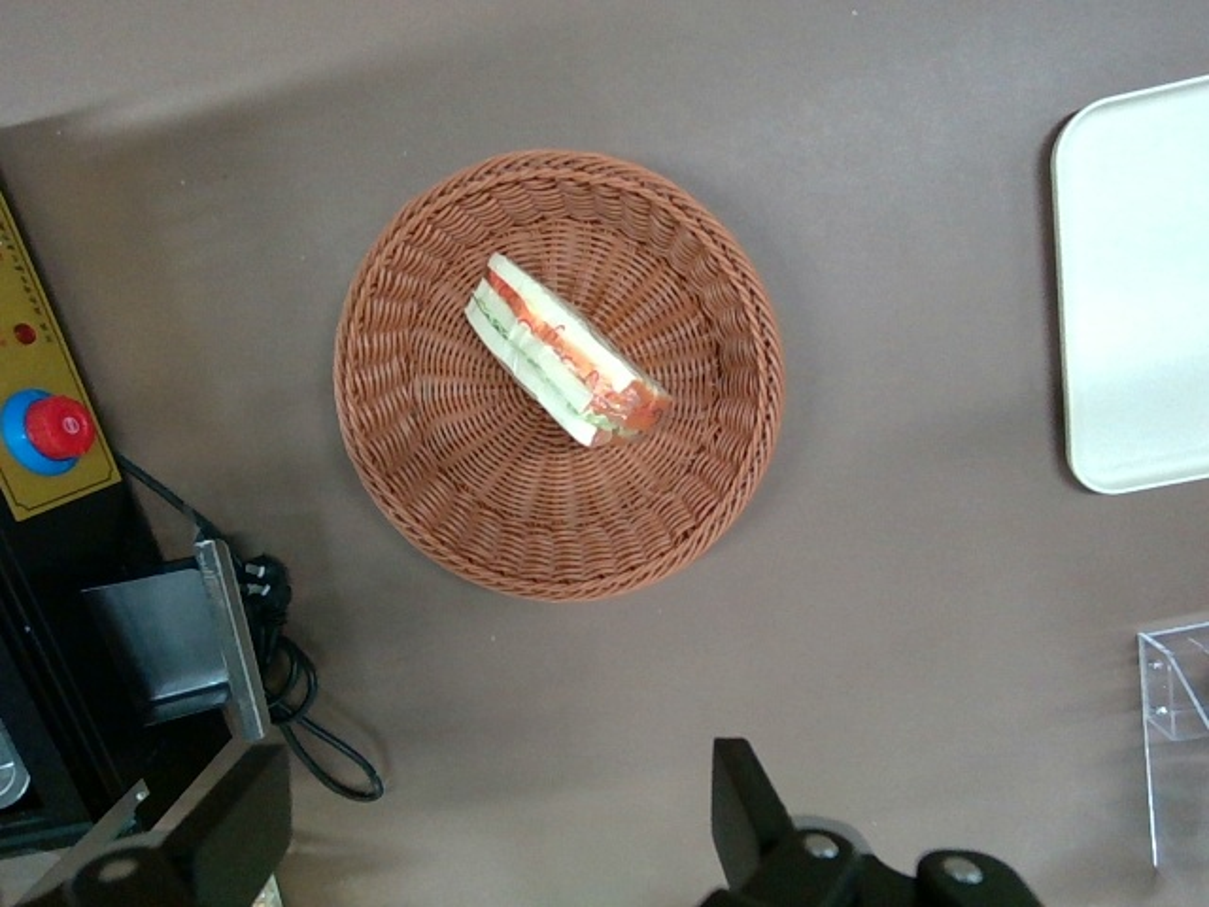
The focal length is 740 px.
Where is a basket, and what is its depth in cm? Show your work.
Pixel: (407, 482)
Opposite edges: (457, 174), (660, 579)
Size in pixels = √((660 - 457)² + (579 - 174)²) = 453 px
Physical size ≈ 29.2 cm
Depth = focal length · physical size / size in pixels = 740 · 29.2 / 453 = 47.7 cm
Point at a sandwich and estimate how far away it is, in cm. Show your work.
Pixel: (561, 348)
Opposite edges: (527, 392), (589, 323)
Size in pixels = √((589 - 527)² + (392 - 323)²) = 93 px
Physical size ≈ 5.4 cm
Depth = focal length · physical size / size in pixels = 740 · 5.4 / 93 = 43.0 cm
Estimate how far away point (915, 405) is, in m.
0.52
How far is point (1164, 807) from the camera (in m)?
0.59
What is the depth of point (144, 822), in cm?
48.8
